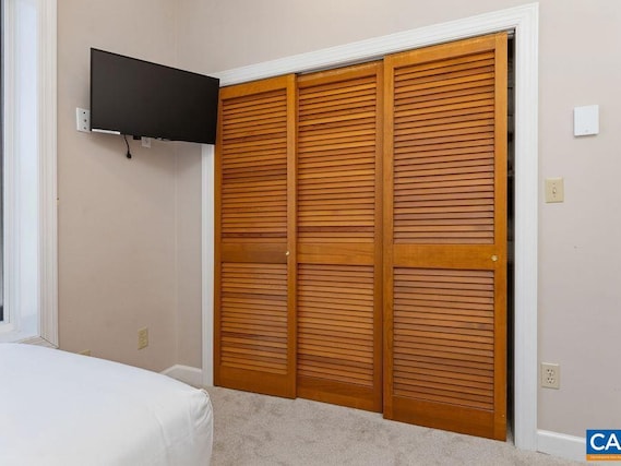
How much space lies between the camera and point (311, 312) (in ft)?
7.15

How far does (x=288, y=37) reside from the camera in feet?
7.14

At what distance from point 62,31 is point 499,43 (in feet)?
6.99

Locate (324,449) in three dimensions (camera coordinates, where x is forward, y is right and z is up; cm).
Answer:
(169, 7, -100)

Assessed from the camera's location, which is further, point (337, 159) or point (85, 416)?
point (337, 159)

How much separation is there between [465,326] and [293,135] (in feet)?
4.60

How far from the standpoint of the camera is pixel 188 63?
2478 millimetres

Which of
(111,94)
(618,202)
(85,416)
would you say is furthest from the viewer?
(111,94)

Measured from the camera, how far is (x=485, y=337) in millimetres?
1765

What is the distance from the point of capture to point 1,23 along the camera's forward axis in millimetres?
1804

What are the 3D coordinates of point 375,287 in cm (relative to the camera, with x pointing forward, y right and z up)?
(201, 36, -30)

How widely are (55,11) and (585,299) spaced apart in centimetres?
280

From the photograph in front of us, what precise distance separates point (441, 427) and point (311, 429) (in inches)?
25.7

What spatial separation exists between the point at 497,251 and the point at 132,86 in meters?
2.03

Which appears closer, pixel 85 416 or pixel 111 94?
pixel 85 416

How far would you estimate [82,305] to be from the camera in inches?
76.7

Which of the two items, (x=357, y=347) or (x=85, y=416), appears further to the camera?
(x=357, y=347)

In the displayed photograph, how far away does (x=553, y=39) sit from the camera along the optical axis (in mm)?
1640

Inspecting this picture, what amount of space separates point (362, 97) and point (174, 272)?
5.46ft

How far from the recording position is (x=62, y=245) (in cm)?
185

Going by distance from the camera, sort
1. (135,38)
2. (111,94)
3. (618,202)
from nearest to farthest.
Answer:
(618,202) < (111,94) < (135,38)

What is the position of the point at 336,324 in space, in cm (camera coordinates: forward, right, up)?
(211, 15, -53)

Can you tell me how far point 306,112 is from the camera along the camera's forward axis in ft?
7.18
